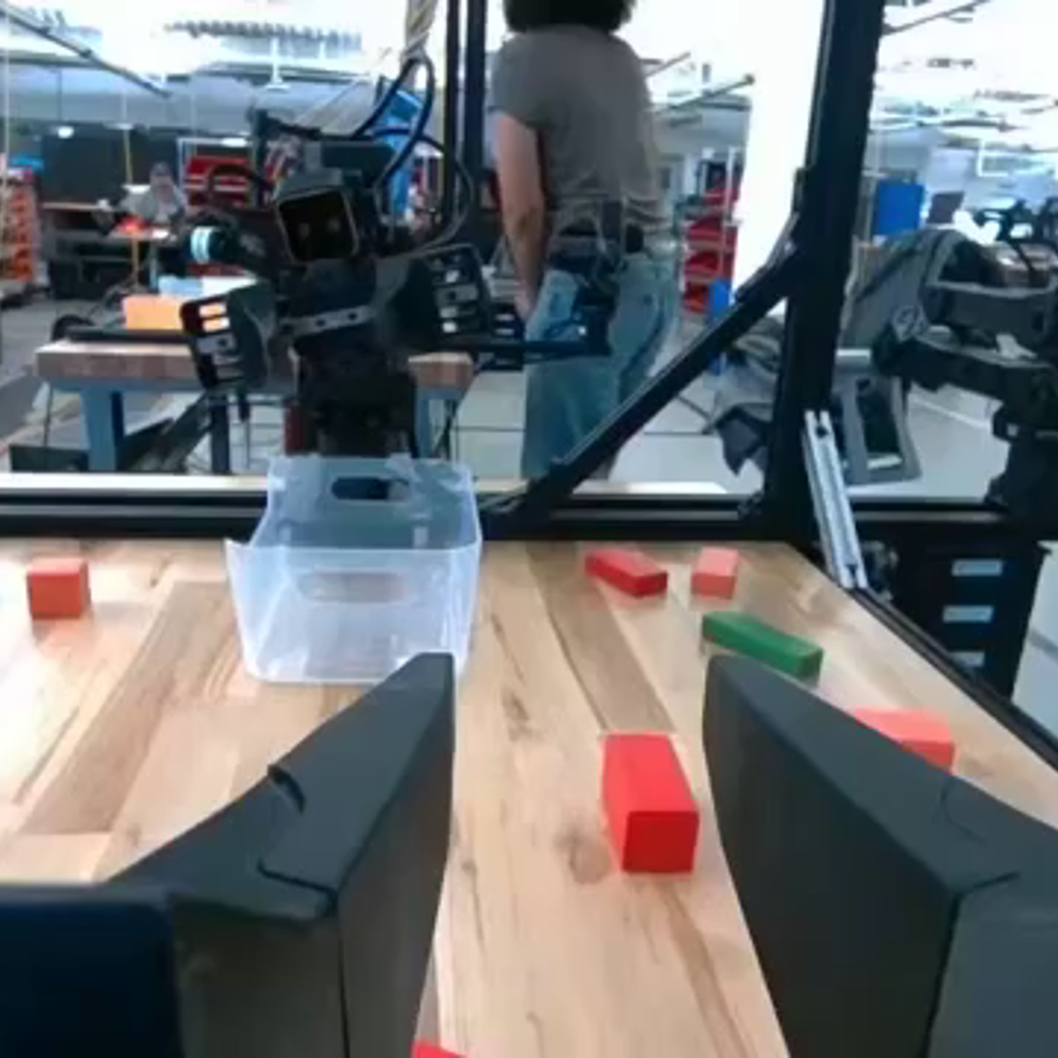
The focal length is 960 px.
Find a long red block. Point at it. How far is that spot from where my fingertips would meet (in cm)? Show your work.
Where the fingertips would meet: pixel (597, 704), depth: about 11.0 cm
Long red block: pixel (650, 806), depth: about 38.0 cm
Forward = object depth - fingertip depth = 38.0 - 11.0 = 27.0 cm
Right of the fingertips: about 4.7 cm
Down from the fingertips: about 8.8 cm
Distance = sqrt(forward^2 + right^2 + down^2) = sqrt(27.0^2 + 4.7^2 + 8.8^2) = 28.8 cm
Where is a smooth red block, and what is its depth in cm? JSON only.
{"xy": [624, 568], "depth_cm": 68.1}
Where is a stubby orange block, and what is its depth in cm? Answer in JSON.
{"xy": [54, 574], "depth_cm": 59.5}
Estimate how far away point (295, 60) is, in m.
4.322
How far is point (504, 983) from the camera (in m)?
0.323
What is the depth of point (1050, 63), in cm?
397.8
